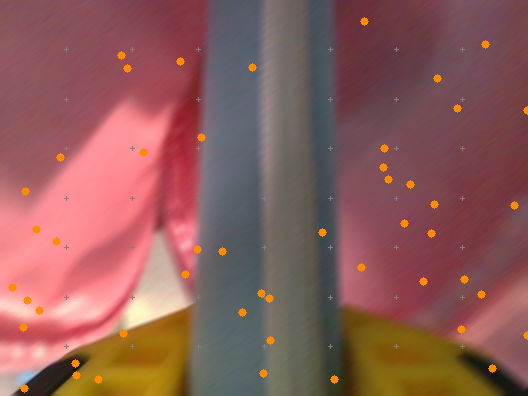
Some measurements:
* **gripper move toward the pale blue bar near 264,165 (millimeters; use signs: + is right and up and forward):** (-1, 51, -10)
